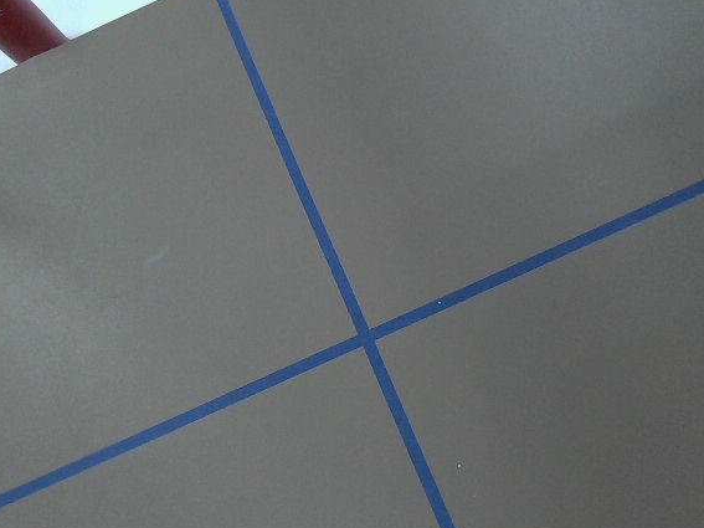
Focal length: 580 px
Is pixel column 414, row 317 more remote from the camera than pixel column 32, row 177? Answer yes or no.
No

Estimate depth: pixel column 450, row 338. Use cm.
45.6

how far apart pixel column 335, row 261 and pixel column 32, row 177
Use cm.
30.4

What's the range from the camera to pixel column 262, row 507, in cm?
44.3

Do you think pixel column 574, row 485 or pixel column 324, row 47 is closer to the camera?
pixel column 574, row 485

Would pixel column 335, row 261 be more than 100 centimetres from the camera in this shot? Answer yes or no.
No

